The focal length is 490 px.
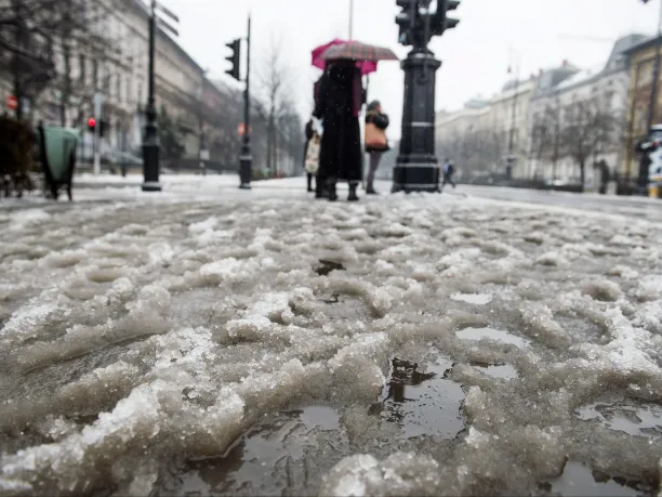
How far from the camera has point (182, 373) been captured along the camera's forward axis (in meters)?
1.62

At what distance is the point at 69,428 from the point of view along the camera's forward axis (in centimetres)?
132

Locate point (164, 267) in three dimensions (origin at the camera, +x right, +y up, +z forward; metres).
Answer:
(-1.09, -0.13, 3.22)

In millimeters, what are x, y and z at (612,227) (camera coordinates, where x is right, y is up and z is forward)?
(3409, 249, 5820)

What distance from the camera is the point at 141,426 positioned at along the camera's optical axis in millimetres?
1287

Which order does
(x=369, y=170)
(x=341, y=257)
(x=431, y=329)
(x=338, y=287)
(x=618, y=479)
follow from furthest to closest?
1. (x=369, y=170)
2. (x=341, y=257)
3. (x=338, y=287)
4. (x=431, y=329)
5. (x=618, y=479)

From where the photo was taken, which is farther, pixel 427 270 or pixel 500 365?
pixel 427 270

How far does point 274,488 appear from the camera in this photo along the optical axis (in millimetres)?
1134

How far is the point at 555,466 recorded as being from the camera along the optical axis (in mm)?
1193

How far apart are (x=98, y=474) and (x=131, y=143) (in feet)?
168

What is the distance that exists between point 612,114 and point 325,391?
4917cm

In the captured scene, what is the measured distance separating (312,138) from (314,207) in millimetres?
3910

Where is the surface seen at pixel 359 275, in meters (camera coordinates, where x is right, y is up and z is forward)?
(0.18, -0.17, 3.12)

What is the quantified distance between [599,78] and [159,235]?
198 feet

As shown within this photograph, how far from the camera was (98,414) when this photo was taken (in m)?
1.37

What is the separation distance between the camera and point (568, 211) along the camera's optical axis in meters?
7.87

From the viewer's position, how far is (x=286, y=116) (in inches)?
1833

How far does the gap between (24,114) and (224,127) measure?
32.1 metres

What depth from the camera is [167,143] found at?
4624cm

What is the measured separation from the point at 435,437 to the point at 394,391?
0.28 m

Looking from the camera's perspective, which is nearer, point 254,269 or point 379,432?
point 379,432

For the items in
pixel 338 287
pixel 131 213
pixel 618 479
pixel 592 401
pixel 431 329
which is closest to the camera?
pixel 618 479

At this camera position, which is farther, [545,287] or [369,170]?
[369,170]
